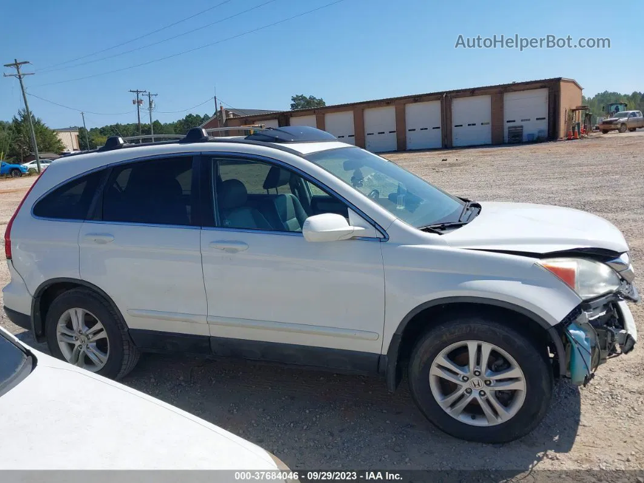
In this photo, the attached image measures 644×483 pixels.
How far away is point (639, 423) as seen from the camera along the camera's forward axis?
11.1 ft

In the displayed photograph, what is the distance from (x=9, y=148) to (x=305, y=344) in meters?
72.0

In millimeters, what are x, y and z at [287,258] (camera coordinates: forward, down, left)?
(3496, 111, 229)

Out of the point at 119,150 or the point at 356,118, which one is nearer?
the point at 119,150

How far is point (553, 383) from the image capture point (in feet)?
10.4

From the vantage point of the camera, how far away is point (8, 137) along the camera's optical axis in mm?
61937

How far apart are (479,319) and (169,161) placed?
2521 millimetres

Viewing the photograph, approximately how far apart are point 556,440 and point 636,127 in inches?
1891

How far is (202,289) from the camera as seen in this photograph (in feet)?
12.4

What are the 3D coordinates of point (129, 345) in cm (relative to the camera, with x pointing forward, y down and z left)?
(422, 83, 152)

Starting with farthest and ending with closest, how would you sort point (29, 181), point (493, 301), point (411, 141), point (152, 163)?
point (411, 141), point (29, 181), point (152, 163), point (493, 301)

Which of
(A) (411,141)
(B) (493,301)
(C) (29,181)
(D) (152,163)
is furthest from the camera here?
(A) (411,141)

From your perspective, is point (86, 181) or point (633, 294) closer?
point (633, 294)

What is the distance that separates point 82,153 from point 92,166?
0.96ft

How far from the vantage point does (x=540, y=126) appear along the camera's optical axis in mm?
39062

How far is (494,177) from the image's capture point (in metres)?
17.2

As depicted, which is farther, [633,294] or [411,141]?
[411,141]

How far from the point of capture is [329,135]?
4.50m

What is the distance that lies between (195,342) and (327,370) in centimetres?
103

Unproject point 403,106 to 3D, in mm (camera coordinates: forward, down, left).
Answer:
(42999, -10893, -6598)

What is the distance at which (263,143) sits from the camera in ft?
12.7

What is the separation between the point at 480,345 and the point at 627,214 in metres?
7.87

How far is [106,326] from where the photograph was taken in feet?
13.6
